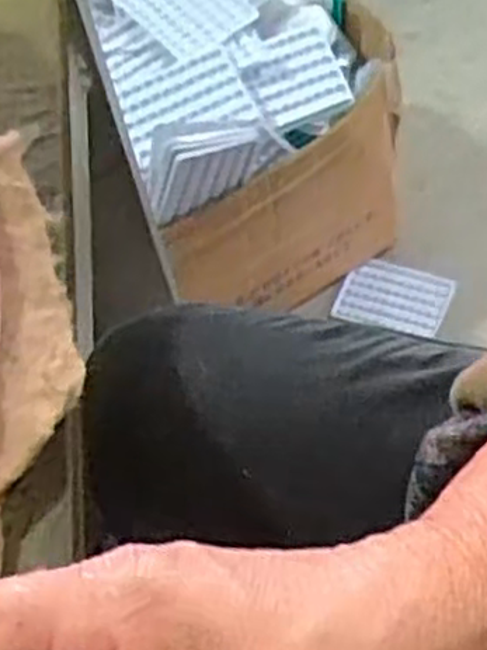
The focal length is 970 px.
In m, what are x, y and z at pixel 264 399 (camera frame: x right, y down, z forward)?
(0.009, 0.031, 0.404)

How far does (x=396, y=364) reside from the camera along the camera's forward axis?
1.353ft

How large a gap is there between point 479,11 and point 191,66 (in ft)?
2.096

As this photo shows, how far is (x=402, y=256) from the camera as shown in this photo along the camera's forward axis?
3.964 ft

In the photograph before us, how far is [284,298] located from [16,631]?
3.188 feet

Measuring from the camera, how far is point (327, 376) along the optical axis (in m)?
0.407

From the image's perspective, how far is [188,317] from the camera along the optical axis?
427 mm

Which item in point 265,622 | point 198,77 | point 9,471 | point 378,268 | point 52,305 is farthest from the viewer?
point 378,268

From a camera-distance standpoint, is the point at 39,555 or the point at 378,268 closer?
the point at 39,555

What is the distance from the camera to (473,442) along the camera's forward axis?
0.871 feet

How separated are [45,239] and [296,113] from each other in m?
0.602

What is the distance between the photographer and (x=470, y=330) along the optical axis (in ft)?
3.795

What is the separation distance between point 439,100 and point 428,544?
3.883ft

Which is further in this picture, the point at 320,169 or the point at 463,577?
the point at 320,169

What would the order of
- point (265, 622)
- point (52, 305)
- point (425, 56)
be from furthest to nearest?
point (425, 56)
point (52, 305)
point (265, 622)

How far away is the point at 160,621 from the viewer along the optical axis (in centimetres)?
20.2

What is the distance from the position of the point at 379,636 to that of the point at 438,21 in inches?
51.85

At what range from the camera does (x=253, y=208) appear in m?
0.983

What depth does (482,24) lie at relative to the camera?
138.4 cm

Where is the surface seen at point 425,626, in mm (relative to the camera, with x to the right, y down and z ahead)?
(40, 65, 206)

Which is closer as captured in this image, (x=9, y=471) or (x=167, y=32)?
(x=9, y=471)

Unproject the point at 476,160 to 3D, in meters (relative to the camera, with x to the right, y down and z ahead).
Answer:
(0.303, -0.213, 1.267)

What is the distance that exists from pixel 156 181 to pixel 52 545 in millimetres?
586
